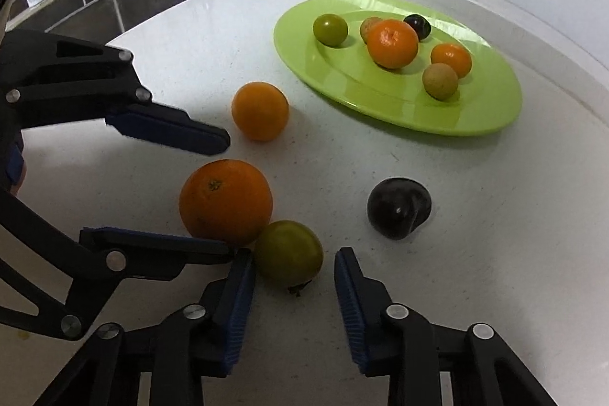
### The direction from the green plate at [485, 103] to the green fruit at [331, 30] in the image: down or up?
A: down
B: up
B: up

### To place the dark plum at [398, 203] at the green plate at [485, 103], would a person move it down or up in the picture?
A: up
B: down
A: up

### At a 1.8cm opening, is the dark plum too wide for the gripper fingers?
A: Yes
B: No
A: Yes

